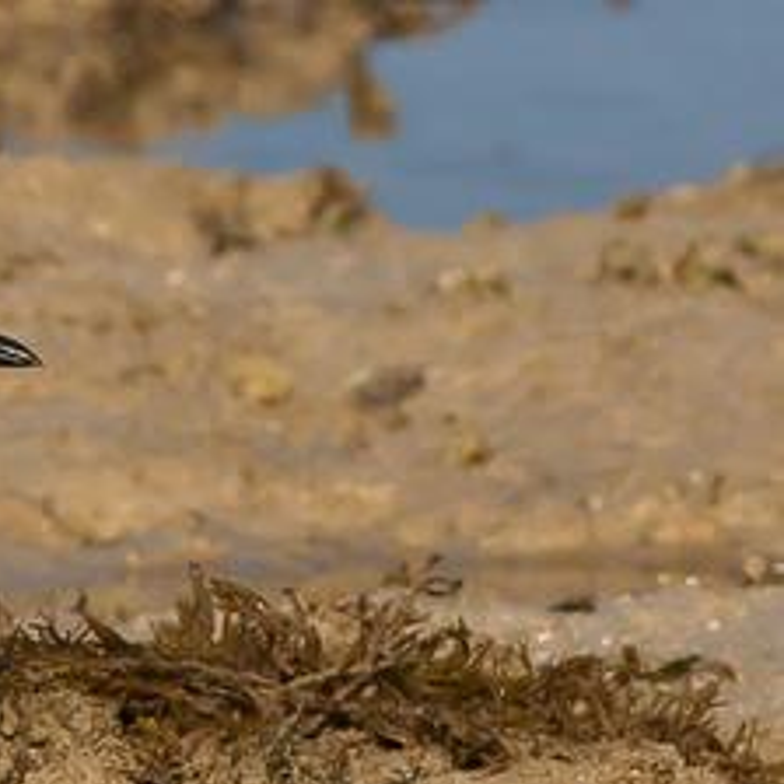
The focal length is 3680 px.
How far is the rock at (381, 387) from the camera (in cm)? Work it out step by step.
Edge pixels: (347, 395), (427, 376)
True span: about 28.3 cm
Span in the image = sqrt((427 - 347)^2 + (395 - 376)^2) = 82 px
Distance = focal length * true span / span in the image = 3680 * 28.3 / 82 = 1270.0 cm
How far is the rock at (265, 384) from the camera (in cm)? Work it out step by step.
Edge pixels: (229, 380), (294, 380)
True span: about 22.1 cm
Span in the image = 294 - 229 = 65 px
Distance = focal length * true span / span in the image = 3680 * 22.1 / 65 = 1251.2 cm
